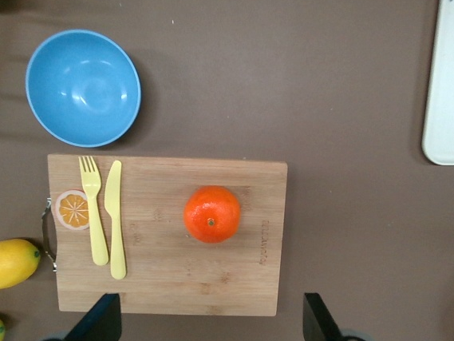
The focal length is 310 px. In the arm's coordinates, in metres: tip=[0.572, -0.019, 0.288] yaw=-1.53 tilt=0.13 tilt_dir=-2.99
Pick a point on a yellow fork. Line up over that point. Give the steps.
Yellow fork: pixel (90, 176)
Going straight down, the gripper lands at: (221, 191)
Gap right in the picture ≈ -0.179 m
Gap up in the picture ≈ 0.018 m
Picture right, in the arm's axes = (cos(yaw), sin(yaw)) = (cos(-1.53), sin(-1.53)) = (0.041, -0.999)
Picture up, in the arm's axes = (-sin(yaw), cos(yaw)) = (0.999, 0.041)
Move = gap right × picture right + gap up × picture up = -0.179 × (0.041, -0.999) + 0.018 × (0.999, 0.041) = (0.011, 0.180) m
Goal = tip + move = (0.572, -0.019) + (0.011, 0.180) = (0.583, 0.161) m
Distance to move = √(0.011² + 0.180²) = 0.180 m
Lined up before moving (within 0.02 m)? 0.180 ≥ 0.02, so no
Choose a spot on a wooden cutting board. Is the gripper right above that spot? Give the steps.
Wooden cutting board: pixel (179, 275)
Going straight down, the gripper lands at: (221, 191)
Gap right in the picture ≈ -0.068 m
Gap up in the picture ≈ -0.134 m
Picture right, in the arm's axes = (cos(yaw), sin(yaw)) = (cos(-1.53), sin(-1.53)) = (0.041, -0.999)
Picture up, in the arm's axes = (-sin(yaw), cos(yaw)) = (0.999, 0.041)
Move = gap right × picture right + gap up × picture up = -0.068 × (0.041, -0.999) + (-0.134) × (0.999, 0.041) = (-0.137, 0.062) m
Goal = tip + move = (0.572, -0.019) + (-0.137, 0.062) = (0.435, 0.043) m
Distance to move = √((-0.137)² + 0.062²) = 0.150 m
Lined up (within 0.02 m)? 0.150 ≥ 0.02, so no
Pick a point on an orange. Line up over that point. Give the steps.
Orange: pixel (212, 208)
Going straight down, the gripper lands at: (221, 191)
Gap right in the picture ≈ -0.012 m
Gap up in the picture ≈ -0.016 m
Picture right, in the arm's axes = (cos(yaw), sin(yaw)) = (cos(-1.53), sin(-1.53)) = (0.041, -0.999)
Picture up, in the arm's axes = (-sin(yaw), cos(yaw)) = (0.999, 0.041)
Move = gap right × picture right + gap up × picture up = -0.012 × (0.041, -0.999) + (-0.016) × (0.999, 0.041) = (-0.016, 0.011) m
Goal = tip + move = (0.572, -0.019) + (-0.016, 0.011) = (0.556, -0.008) m
Distance to move = √((-0.016)² + 0.011²) = 0.019 m
Lined up before moving (within 0.02 m)? 0.019 < 0.02, so yes
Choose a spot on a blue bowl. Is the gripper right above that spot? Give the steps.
Blue bowl: pixel (83, 88)
Going straight down, the gripper lands at: (221, 191)
Gap right in the picture ≈ -0.180 m
Gap up in the picture ≈ 0.134 m
Picture right, in the arm's axes = (cos(yaw), sin(yaw)) = (cos(-1.53), sin(-1.53)) = (0.041, -0.999)
Picture up, in the arm's axes = (-sin(yaw), cos(yaw)) = (0.999, 0.041)
Move = gap right × picture right + gap up × picture up = -0.180 × (0.041, -0.999) + 0.134 × (0.999, 0.041) = (0.126, 0.185) m
Goal = tip + move = (0.572, -0.019) + (0.126, 0.185) = (0.698, 0.166) m
Distance to move = √(0.126² + 0.185²) = 0.224 m
Lined up (within 0.02 m)? 0.224 ≥ 0.02, so no
